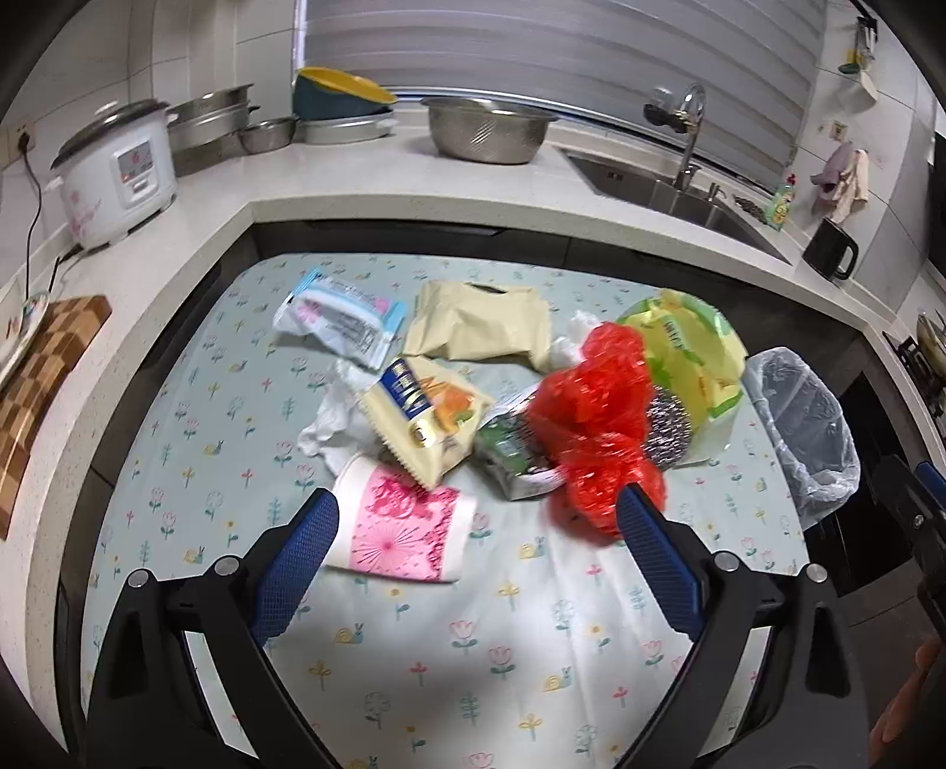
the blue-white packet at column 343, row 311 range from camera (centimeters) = 31.0
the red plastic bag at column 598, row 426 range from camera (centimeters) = 21.3
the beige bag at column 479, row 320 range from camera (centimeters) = 33.4
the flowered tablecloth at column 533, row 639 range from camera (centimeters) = 19.0
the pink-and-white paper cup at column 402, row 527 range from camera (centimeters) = 19.6
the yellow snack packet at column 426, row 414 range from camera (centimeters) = 21.4
